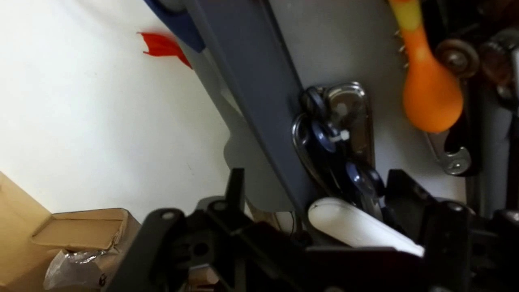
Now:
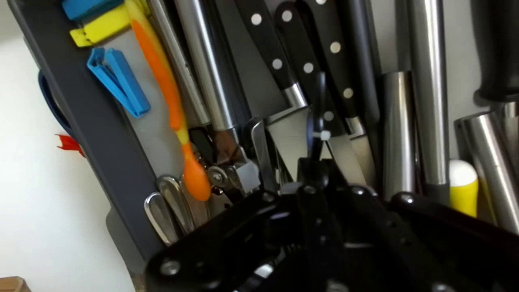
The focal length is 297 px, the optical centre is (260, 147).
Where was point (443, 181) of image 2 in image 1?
out of view
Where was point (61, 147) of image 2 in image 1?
[147, 52]
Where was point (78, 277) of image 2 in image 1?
[187, 210]
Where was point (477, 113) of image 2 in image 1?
out of view
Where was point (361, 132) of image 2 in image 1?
out of view
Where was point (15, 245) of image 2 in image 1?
[112, 178]
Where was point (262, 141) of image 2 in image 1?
out of view
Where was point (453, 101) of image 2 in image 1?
out of view
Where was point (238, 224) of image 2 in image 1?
on the gripper
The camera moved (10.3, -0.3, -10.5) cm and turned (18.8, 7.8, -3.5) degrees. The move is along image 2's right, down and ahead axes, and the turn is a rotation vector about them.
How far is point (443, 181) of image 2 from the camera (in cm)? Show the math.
In image 1: out of view, so can't triangulate
Depth by eye ≈ 21.0 cm
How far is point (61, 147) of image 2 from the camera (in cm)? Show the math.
In image 1: (147, 52)
Lens distortion: small
With the camera's turn undone = (147, 52) rotated by (-18.8, -7.8, 3.5) degrees = (109, 142)
Shift in x = 109 − 61 = 48 px
Pixels from centre = 109 − 260 = -151 px
Depth = (focal length × move right − pixels from centre × move ahead) / shift = (297 × 10.3 − (-151) × (-10.5)) / 48 = (3059.1 − 1585.5) / 48 = 1473.6 / 48 = 30.7 cm
